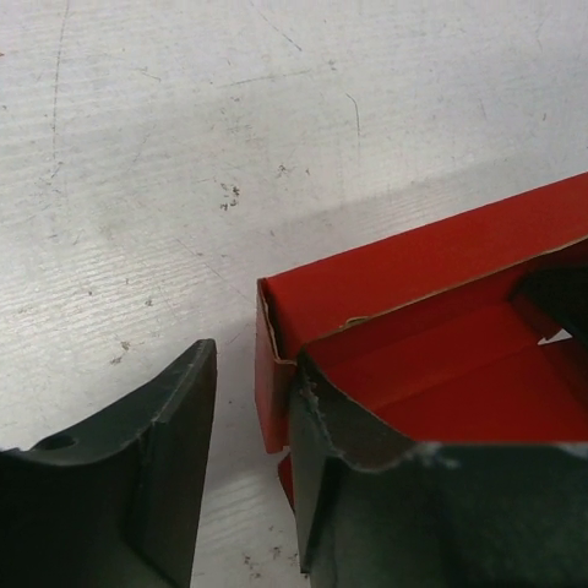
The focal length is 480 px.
How far must you still advance to be level with the red box @ (x=408, y=321)? Give it in cm. Round it. Leave out the unit.
Answer:
3
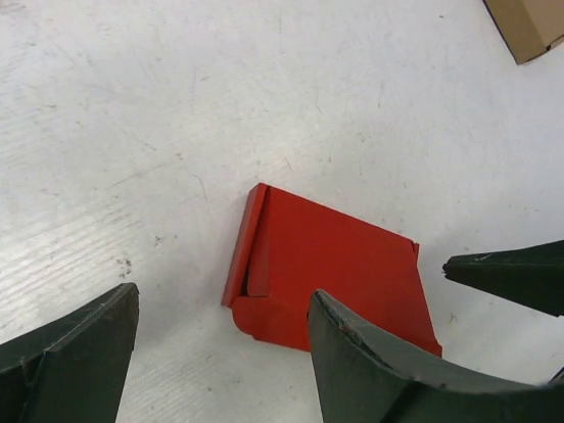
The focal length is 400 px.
How far must you still advance to be level with the box @ (x=530, y=25)? Give it in cm. Round it. Leave out the unit.
Answer:
31
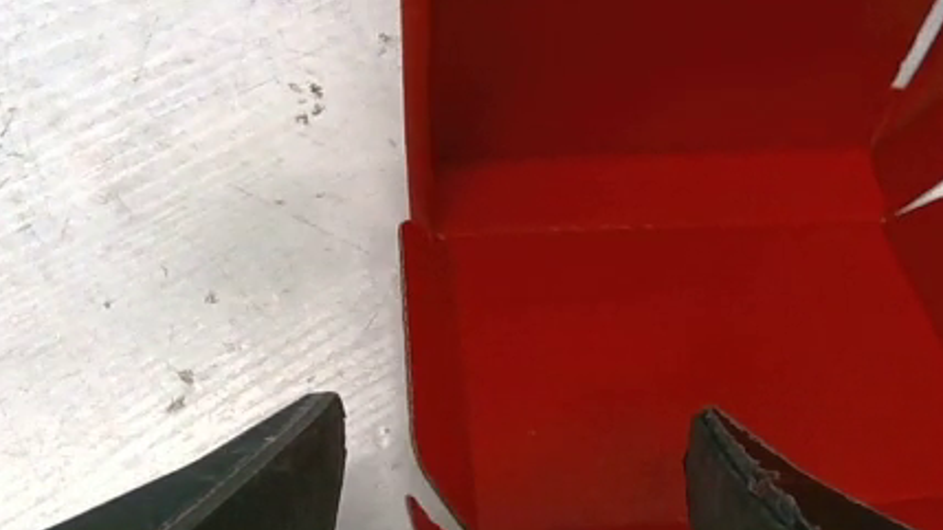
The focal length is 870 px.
How far must you still advance to be level with the red box @ (x=673, y=157)? Give it in cm. Round it. Leave out the unit.
Answer:
9
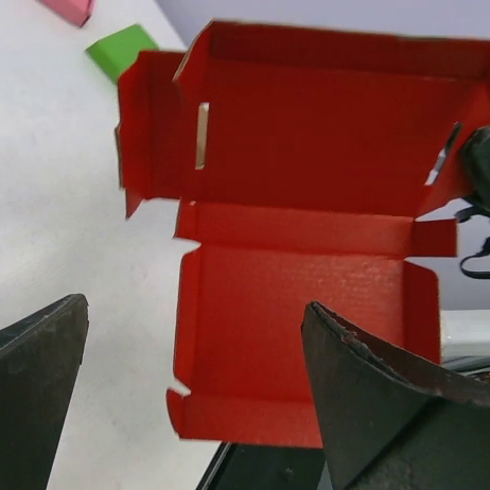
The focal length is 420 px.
How far must you still advance to be level with the paper box @ (x=330, y=124)? Give it in cm. Round it. Leave out the unit.
Answer:
10
